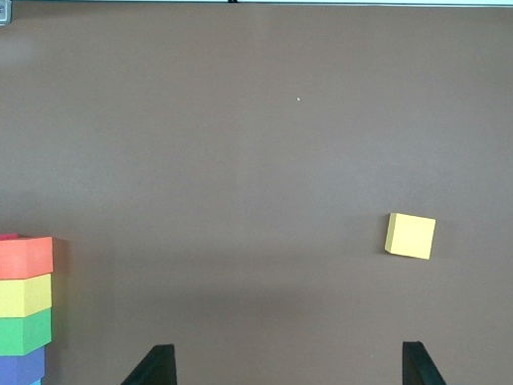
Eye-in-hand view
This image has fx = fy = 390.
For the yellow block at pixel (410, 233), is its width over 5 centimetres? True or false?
true
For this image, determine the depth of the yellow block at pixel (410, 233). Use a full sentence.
The distance from the camera to the yellow block at pixel (410, 233) is 58.7 centimetres.
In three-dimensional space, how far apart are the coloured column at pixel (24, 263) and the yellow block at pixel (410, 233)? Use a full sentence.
The yellow block at pixel (410, 233) lies at a distance from the coloured column at pixel (24, 263) of about 61.1 centimetres.
